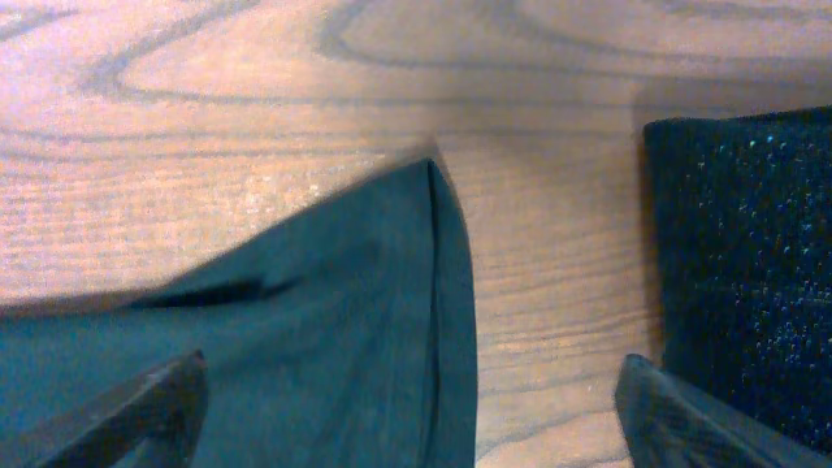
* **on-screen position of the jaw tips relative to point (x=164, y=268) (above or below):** Below.
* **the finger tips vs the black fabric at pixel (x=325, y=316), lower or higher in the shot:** Lower.
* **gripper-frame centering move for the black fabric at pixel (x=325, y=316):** Left by 0.047 meters, down by 0.065 meters.
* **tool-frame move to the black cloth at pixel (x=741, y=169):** Right by 0.139 meters, up by 0.022 meters, forward by 0.101 meters.
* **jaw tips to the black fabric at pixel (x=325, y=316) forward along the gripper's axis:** 0.116 meters.
